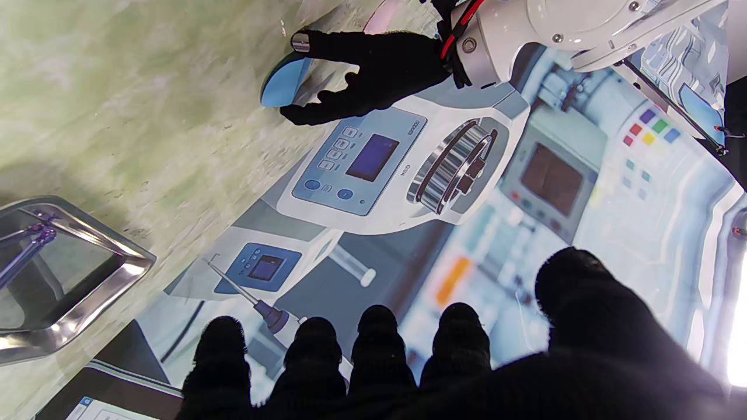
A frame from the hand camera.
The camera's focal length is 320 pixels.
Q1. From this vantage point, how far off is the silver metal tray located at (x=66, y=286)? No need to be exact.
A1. 26 cm

